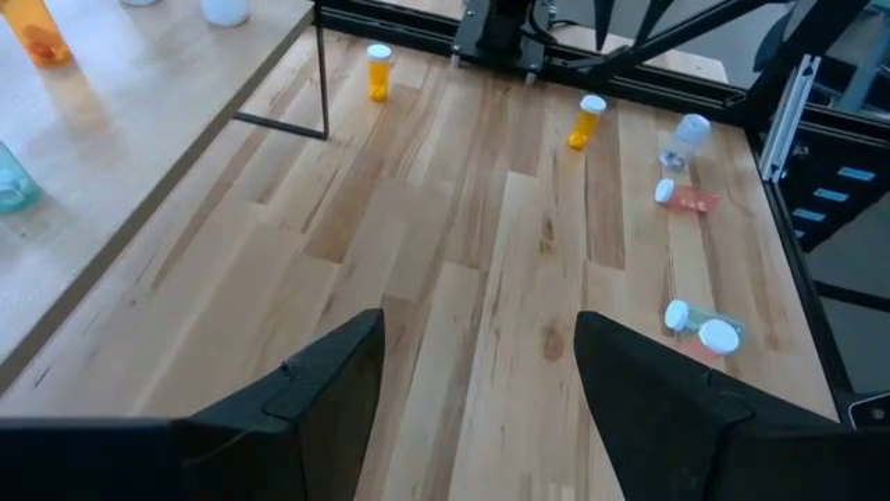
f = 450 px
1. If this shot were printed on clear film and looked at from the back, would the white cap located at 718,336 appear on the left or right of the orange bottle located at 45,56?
Left.
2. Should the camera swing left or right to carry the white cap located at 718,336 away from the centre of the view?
Left.
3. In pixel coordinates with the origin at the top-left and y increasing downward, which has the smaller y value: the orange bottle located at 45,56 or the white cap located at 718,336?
The orange bottle.
